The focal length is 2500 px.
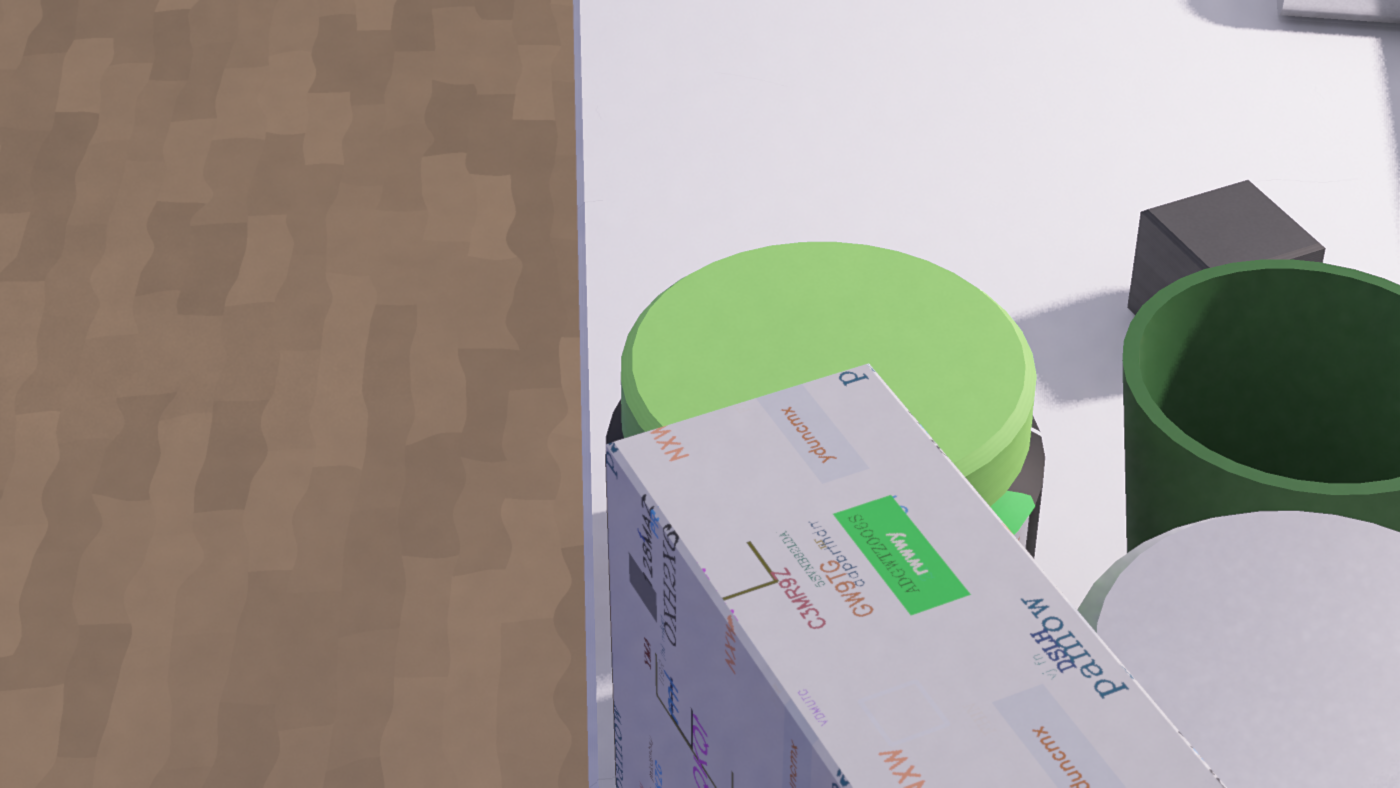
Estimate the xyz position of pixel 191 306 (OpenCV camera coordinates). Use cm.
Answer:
(-36.6, -6.3, 179.7)

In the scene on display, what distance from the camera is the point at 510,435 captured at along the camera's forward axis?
5.536ft

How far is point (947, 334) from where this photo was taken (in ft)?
1.40

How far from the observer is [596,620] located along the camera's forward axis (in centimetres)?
52.8

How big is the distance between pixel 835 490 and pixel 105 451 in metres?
1.43

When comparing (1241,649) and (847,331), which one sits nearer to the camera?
(1241,649)

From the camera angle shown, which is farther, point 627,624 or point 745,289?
point 745,289

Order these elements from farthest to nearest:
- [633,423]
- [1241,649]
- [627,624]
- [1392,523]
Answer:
[1392,523] → [633,423] → [1241,649] → [627,624]

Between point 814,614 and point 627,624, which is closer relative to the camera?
point 814,614

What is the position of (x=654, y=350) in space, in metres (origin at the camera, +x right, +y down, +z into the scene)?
(-0.008, -0.007, 0.423)

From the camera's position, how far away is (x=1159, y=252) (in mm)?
588

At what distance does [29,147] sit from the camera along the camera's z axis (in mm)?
1955

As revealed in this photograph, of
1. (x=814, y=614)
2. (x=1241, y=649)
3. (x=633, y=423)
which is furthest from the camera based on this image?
(x=633, y=423)

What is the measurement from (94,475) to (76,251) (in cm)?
25.8

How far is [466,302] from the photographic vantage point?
70.91 inches

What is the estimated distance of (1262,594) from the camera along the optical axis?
0.38 meters

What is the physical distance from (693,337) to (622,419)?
1.9 cm

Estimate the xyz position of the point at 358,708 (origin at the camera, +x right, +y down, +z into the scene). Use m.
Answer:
(-0.204, 0.188, 1.494)

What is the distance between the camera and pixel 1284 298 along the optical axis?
19.22 inches

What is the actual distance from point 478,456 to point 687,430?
1365 mm

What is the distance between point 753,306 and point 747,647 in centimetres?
15.4

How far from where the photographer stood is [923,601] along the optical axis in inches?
11.43

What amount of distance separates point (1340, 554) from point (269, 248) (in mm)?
1532
